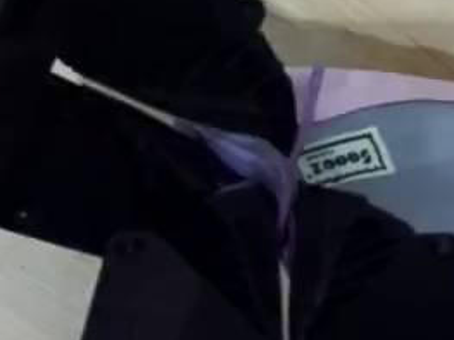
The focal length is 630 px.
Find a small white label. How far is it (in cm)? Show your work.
Pixel: (342, 159)
Endpoints: (301, 170), (386, 149)
Size in the image = sqrt((386 - 301)**2 + (170 - 149)**2) = 88 px
Real size ~ 3.1 cm
Depth = focal length * real size / size in the image = 630 * 3.1 / 88 = 22.2 cm
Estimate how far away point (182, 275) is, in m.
0.153
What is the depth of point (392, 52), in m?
0.342
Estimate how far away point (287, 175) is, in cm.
20.5
